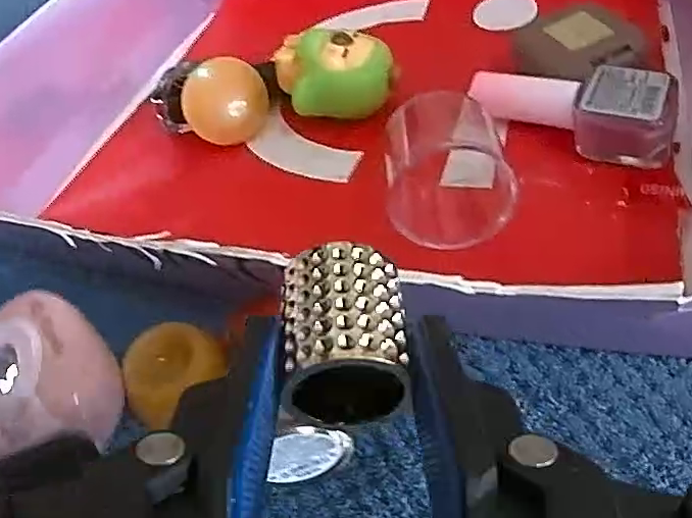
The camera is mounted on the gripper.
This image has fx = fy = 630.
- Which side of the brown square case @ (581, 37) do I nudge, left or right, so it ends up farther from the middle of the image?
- left
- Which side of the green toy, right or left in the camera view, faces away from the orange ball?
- right
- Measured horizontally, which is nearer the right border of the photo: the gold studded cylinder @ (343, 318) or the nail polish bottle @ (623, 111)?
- the nail polish bottle
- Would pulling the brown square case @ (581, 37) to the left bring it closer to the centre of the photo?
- yes
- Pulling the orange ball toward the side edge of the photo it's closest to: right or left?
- left
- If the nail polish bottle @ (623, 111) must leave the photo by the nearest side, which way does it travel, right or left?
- right
